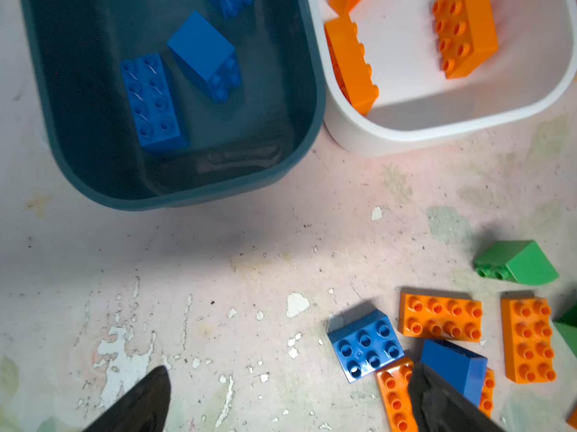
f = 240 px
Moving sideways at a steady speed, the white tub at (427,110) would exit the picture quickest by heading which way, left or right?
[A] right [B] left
A
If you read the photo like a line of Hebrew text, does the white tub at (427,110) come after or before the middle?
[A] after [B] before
B
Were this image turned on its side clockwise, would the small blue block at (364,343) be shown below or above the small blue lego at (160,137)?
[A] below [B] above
A
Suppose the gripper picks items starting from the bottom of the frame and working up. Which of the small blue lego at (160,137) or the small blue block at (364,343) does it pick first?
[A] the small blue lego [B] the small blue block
B
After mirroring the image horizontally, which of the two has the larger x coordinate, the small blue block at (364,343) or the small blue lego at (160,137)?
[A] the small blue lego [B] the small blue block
A
